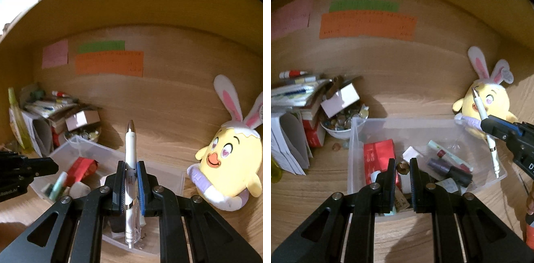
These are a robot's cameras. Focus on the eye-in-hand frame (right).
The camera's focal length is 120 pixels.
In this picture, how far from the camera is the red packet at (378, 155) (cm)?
About 20.7 centimeters.
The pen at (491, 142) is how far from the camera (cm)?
About 14.0 centimeters.
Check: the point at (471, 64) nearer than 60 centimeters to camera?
Yep.
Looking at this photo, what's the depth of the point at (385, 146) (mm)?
About 216 millimeters.
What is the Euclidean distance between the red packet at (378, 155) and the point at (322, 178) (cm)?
About 11.8 centimeters.
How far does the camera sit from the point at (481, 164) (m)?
About 0.230 meters.
